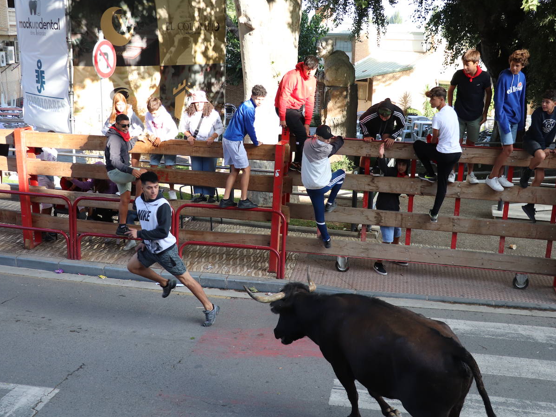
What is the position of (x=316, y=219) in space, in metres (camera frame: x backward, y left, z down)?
(-8.15, -0.56, 0.16)

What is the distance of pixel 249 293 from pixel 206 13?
10515 mm

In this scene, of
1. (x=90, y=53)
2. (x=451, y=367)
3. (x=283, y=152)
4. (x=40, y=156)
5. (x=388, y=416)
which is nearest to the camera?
(x=451, y=367)

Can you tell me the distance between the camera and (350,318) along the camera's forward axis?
444 cm

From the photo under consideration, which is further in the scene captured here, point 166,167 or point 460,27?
point 460,27

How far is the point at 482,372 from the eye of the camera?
572 centimetres

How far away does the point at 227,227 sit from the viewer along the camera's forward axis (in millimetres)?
10638

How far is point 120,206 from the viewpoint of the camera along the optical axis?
8377mm

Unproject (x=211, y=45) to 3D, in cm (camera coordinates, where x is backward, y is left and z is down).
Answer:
(-1370, 165, -403)

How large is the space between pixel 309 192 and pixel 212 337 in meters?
2.62

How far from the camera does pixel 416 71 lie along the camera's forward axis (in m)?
41.5

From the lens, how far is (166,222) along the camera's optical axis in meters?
6.16

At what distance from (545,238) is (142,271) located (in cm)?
558

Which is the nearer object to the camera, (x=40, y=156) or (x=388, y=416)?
(x=388, y=416)

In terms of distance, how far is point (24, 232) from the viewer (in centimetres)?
911

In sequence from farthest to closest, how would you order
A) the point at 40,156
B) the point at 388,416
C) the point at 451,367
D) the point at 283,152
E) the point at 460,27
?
the point at 460,27 → the point at 40,156 → the point at 283,152 → the point at 388,416 → the point at 451,367

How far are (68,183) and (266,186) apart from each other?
149 inches

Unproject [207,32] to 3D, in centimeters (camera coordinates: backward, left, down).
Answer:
(-1363, 174, -432)

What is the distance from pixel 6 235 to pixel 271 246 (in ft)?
16.3

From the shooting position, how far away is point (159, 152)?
8.58 metres

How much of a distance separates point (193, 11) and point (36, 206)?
21.5ft

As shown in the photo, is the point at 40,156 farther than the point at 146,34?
No

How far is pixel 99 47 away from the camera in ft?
32.3
